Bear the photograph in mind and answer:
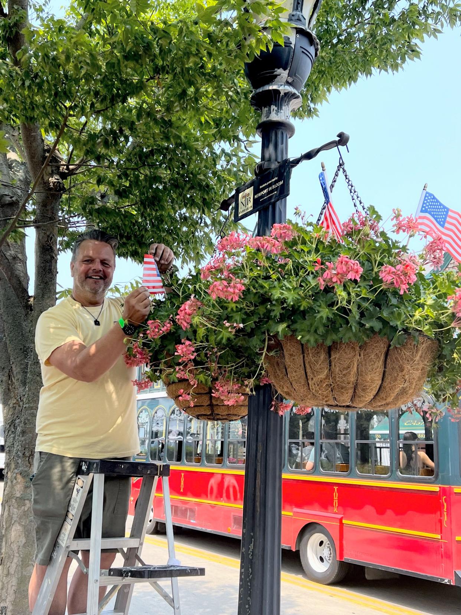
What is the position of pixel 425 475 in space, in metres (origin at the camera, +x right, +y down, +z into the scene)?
(2.42, 2.09, 7.30)

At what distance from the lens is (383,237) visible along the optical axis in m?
2.06

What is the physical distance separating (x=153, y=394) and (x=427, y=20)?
9.04m

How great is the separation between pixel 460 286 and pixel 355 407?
0.58 metres

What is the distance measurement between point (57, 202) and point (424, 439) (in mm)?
5355

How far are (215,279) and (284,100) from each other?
1320 millimetres

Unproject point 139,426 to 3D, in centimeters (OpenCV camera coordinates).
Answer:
(-209, 275, 1356)

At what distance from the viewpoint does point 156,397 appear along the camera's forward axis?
503 inches

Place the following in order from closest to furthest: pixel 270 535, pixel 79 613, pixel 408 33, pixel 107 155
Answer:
1. pixel 270 535
2. pixel 79 613
3. pixel 107 155
4. pixel 408 33

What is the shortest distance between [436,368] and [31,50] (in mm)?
3630

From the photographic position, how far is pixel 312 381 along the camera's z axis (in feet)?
6.82

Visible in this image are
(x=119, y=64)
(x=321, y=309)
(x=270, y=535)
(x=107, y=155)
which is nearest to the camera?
(x=321, y=309)

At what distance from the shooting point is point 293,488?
9.02m

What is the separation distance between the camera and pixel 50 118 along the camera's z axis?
14.3 ft

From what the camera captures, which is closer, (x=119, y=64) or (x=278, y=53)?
(x=278, y=53)

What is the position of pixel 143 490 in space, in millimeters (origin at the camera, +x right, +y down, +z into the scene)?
(-461, 973, 3127)

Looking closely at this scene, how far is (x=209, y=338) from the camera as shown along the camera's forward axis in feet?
7.02

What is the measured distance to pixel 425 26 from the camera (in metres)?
6.16

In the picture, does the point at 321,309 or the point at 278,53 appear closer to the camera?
the point at 321,309

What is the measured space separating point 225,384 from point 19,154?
18.2 ft

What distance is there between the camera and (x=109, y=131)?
468 centimetres

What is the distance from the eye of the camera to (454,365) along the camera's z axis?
2.15 m

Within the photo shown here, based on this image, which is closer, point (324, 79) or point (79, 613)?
point (79, 613)
